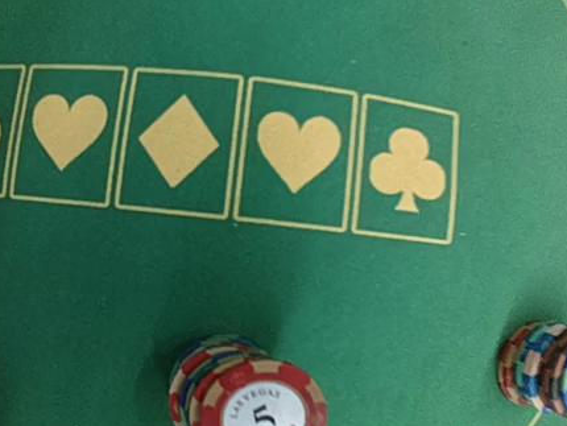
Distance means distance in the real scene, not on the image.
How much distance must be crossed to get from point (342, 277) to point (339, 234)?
1.7 cm

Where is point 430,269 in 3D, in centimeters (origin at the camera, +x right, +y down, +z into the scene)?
(6.0, 2.2, 17.3)

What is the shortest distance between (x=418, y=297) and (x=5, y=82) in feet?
0.626

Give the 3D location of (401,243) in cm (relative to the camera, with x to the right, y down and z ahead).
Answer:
(4.7, 1.2, 17.1)

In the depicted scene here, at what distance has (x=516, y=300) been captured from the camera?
17.8 centimetres

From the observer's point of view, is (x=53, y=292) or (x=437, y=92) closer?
(x=53, y=292)

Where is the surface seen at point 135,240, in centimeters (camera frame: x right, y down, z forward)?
(-5.5, 1.0, 15.8)

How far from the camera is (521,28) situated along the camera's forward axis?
183 millimetres

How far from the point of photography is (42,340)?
152 millimetres

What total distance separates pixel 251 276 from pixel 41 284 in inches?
3.25

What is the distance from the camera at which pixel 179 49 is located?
0.533 ft

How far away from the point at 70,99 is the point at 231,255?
8.8cm

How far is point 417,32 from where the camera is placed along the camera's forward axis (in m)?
0.175

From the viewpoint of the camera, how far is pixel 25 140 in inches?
6.05

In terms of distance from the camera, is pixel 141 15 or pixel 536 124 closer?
pixel 141 15

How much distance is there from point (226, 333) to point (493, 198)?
125 millimetres

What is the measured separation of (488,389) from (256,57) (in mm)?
173

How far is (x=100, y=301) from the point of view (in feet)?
0.512

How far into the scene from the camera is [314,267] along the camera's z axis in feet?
0.547

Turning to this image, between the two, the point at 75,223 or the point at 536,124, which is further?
the point at 536,124

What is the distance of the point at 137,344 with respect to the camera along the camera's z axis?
0.157m
